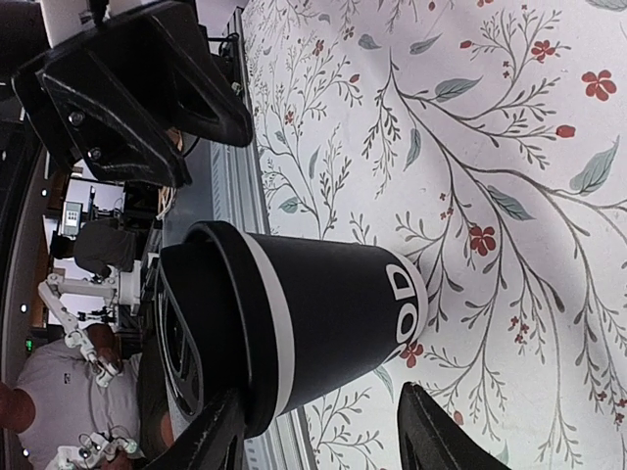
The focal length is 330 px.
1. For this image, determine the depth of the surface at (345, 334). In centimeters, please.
about 11.6 cm
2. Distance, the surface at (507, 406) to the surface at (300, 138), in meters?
about 0.262 m
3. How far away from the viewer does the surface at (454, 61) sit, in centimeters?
about 16.9 cm
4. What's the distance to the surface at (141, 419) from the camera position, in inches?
about 32.8 in
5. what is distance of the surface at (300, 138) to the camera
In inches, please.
about 11.7 in
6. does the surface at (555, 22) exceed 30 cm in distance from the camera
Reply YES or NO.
NO
